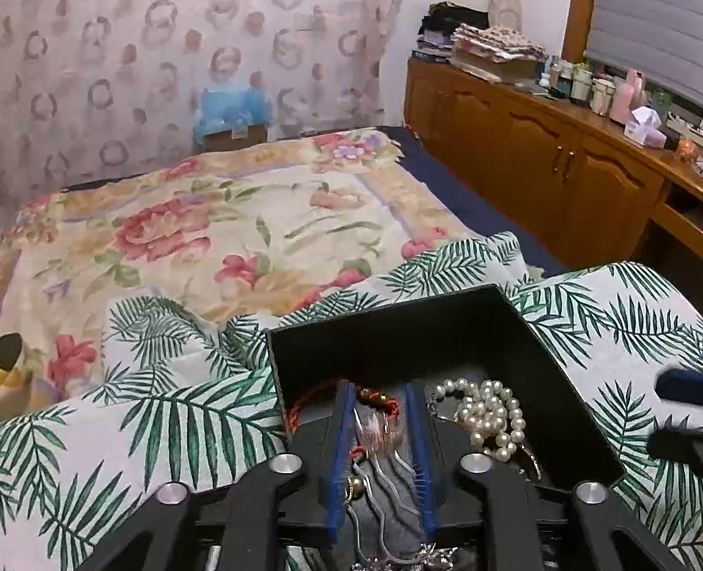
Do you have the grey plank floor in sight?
no
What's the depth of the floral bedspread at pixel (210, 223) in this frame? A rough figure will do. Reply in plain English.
87 cm or so.
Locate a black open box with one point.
(424, 323)
